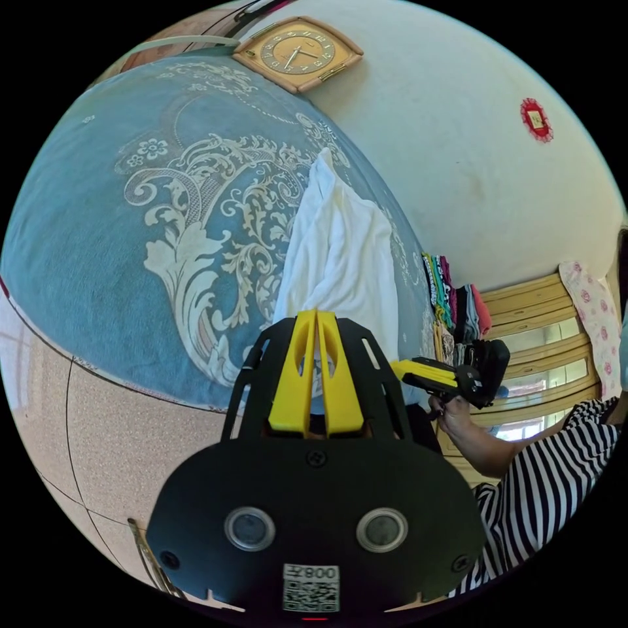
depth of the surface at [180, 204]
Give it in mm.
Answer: It's about 119 mm away.
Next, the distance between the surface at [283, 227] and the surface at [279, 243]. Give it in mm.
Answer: About 28 mm apart.
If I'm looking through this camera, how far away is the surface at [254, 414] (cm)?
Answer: Estimated at 6.3 cm.
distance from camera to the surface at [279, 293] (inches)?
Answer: Somewhere near 7.2 in.
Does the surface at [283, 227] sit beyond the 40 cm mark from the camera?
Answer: No
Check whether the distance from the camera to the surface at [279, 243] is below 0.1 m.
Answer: No
